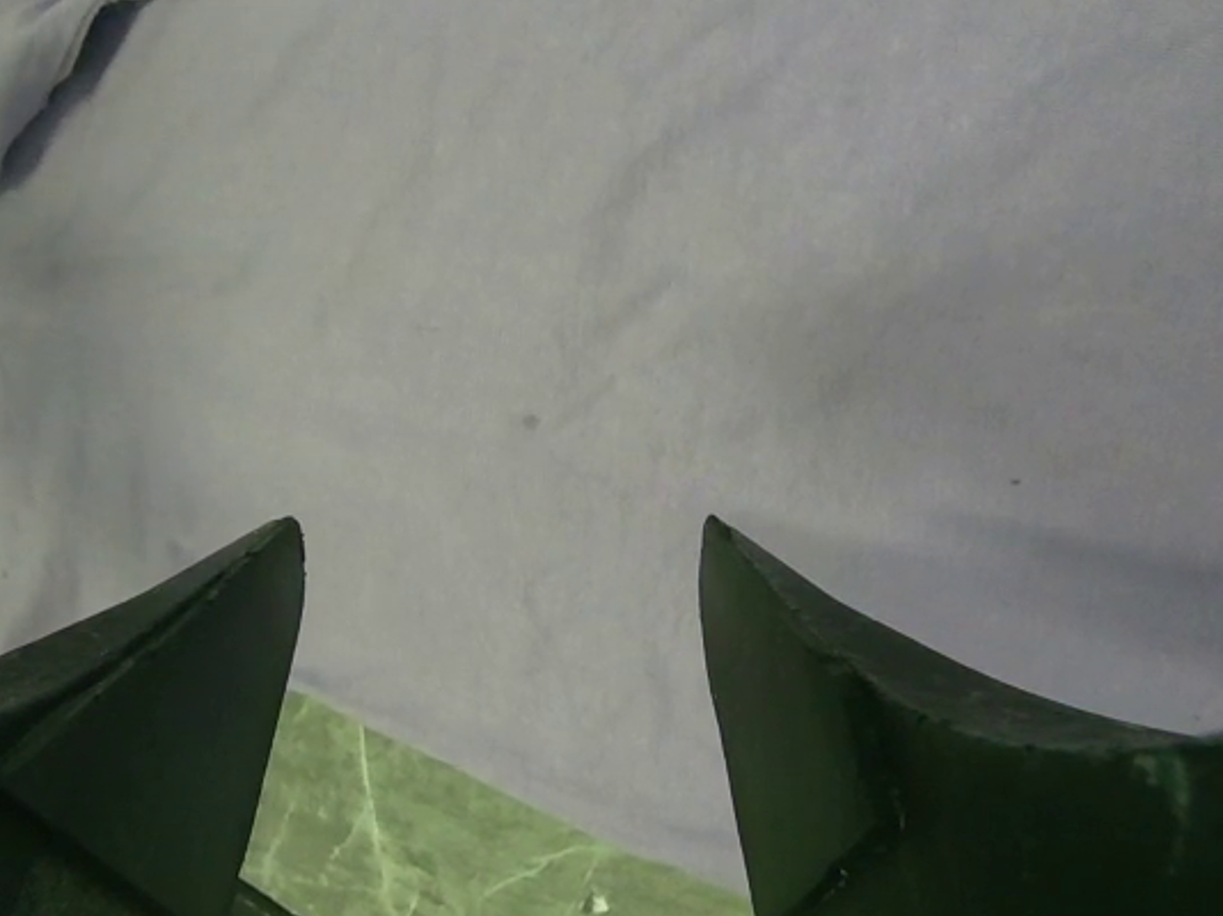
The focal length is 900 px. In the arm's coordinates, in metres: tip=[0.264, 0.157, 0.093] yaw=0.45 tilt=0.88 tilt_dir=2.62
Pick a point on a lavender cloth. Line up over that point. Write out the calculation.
Lavender cloth: at (514, 237)
Spot straight below the gripper: (704, 458)
Error right in the picture ≈ -0.054 m
Error up in the picture ≈ 0.052 m
Picture right, in the arm's axes = (cos(yaw), sin(yaw)) = (cos(0.45), sin(0.45)) = (0.900, 0.435)
Picture up, in the arm's axes = (-sin(yaw), cos(yaw)) = (-0.435, 0.900)
Move = error right * picture right + error up * picture up = -0.054 * (0.900, 0.435) + 0.052 * (-0.435, 0.900) = (-0.071, 0.023) m
New position = tip + move = (0.264, 0.157) + (-0.071, 0.023) = (0.193, 0.180) m
Distance to move = sqrt((-0.071)^2 + 0.023^2) = 0.075 m
Lined up to begin with (within 0.02 m)? 0.075 >= 0.02, so no
